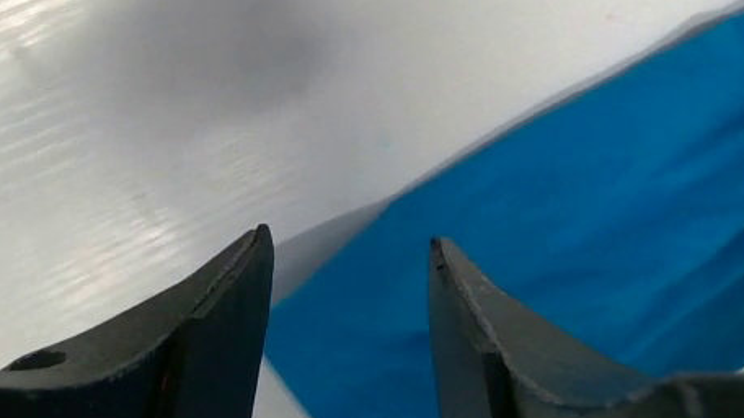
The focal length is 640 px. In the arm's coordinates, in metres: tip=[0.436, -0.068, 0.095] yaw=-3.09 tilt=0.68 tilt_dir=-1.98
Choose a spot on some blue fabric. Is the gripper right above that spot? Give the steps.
Blue fabric: pixel (700, 208)
Spot straight below the gripper: (280, 159)
Offset right in the picture ~ 0.191 m
Offset up in the picture ~ -0.037 m
Picture right, in the arm's axes = (cos(yaw), sin(yaw)) = (cos(-3.09), sin(-3.09)) = (-0.999, -0.052)
Picture up, in the arm's axes = (-sin(yaw), cos(yaw)) = (0.052, -0.999)
Move = offset right * picture right + offset up * picture up = 0.191 * (-0.999, -0.052) + (-0.037) * (0.052, -0.999) = (-0.193, 0.027) m
New position = tip + move = (0.436, -0.068) + (-0.193, 0.027) = (0.243, -0.041) m
Length of the move = sqrt((-0.193)**2 + 0.027**2) = 0.195 m
Lined up (within 0.02 m)? 0.195 >= 0.02, so no
